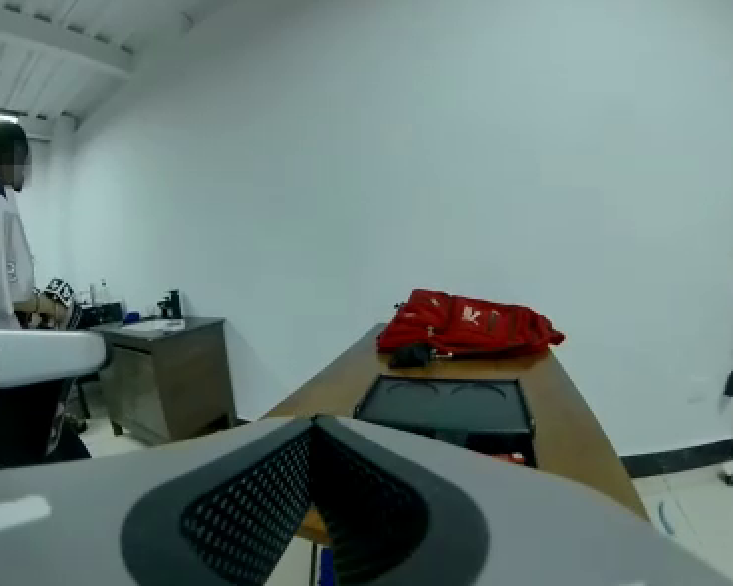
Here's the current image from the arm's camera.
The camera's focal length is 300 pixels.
**Question:** How far into the scene is pixel column 373, row 142, counting from the camera?
A: 0.71 metres B: 1.17 metres C: 0.44 metres D: 0.27 metres
**Answer:** B

**Question:** Pixel column 485, row 347 and pixel column 488, row 182: which of them is farther from the lens?
A: pixel column 488, row 182 B: pixel column 485, row 347
**Answer:** A

**Question:** Taking 0.8 metres as the threshold, is pixel column 90, row 166 beyond it from the camera?
A: No B: Yes
**Answer:** B

